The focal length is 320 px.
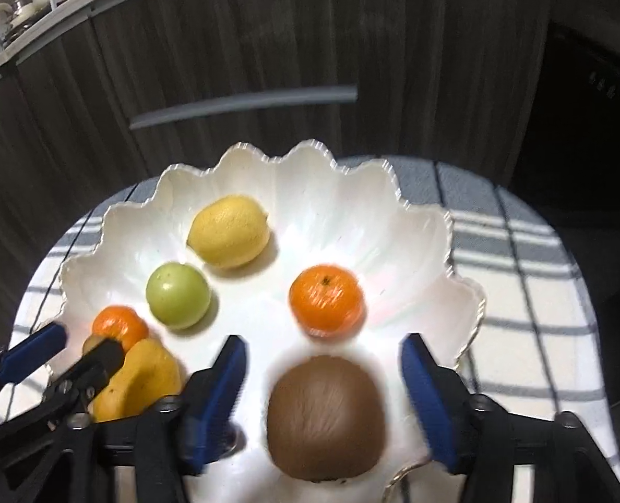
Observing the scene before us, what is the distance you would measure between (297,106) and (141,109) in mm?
401

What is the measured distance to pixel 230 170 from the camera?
26.4cm

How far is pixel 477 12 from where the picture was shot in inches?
17.17

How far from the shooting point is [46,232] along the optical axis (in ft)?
2.607

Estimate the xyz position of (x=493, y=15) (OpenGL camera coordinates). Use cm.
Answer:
(35.8, 47.5, -43.1)

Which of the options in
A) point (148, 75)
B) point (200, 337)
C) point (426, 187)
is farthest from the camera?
point (148, 75)

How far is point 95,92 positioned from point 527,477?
1.024 metres

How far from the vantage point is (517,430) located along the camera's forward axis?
0.197ft

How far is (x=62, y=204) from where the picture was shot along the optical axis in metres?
0.866

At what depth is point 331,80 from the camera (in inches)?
24.13

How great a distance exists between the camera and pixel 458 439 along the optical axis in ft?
0.203

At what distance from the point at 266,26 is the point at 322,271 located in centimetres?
57.8

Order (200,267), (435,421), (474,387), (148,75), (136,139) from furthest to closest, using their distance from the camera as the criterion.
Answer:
1. (136,139)
2. (148,75)
3. (200,267)
4. (474,387)
5. (435,421)

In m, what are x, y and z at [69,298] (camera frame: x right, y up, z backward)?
(-0.184, -0.035, -0.194)

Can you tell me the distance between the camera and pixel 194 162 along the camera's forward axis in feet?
2.639

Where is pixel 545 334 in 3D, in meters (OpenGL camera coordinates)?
(0.177, -0.062, -0.190)

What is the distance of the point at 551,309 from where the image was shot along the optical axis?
0.662ft

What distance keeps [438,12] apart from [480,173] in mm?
433

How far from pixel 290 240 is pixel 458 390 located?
0.657ft

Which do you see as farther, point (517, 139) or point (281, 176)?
point (517, 139)

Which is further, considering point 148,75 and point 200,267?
point 148,75

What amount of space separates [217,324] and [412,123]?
635 mm
